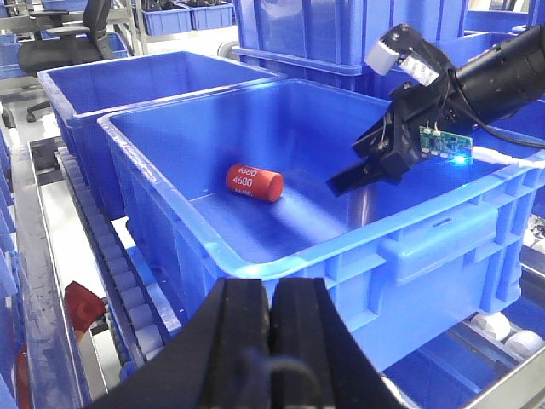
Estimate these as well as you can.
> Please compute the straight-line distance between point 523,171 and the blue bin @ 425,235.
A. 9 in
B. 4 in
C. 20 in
B
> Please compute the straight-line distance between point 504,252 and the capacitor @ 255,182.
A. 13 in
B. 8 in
A
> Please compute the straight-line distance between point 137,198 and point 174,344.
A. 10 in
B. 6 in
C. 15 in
C
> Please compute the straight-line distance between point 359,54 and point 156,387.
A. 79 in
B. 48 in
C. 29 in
C
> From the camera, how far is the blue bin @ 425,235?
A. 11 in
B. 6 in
A
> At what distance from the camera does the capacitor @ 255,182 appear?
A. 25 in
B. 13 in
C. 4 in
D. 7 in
A
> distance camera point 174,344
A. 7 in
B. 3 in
B
